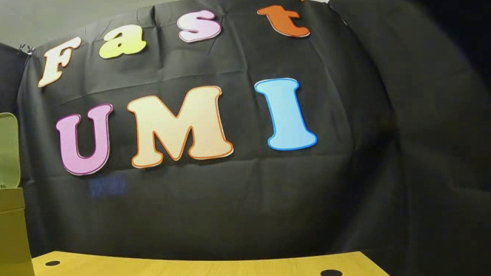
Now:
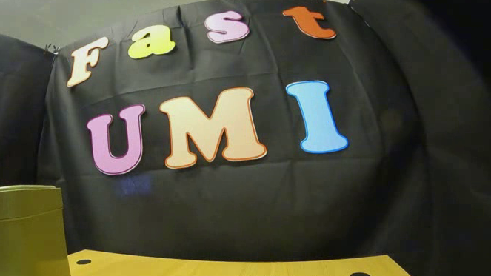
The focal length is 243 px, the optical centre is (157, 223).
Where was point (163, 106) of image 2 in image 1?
[130, 106]
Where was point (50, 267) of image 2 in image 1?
[13, 269]
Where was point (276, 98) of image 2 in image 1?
[245, 95]
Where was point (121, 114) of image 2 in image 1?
[89, 113]
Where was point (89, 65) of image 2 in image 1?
[60, 65]
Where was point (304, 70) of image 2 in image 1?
[274, 68]
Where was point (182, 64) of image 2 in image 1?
[152, 63]
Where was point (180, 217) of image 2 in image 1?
[147, 217]
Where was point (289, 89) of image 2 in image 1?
[257, 86]
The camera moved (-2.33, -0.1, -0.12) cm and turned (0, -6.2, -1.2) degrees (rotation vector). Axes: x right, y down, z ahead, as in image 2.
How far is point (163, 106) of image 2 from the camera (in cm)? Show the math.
Match in image 1: (130, 106)
Lens distortion: too large to triangulate
Depth ≈ 85.5 cm
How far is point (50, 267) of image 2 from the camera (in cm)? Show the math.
Match in image 1: (13, 269)
Lens distortion: too large to triangulate
Depth ≈ 37.5 cm
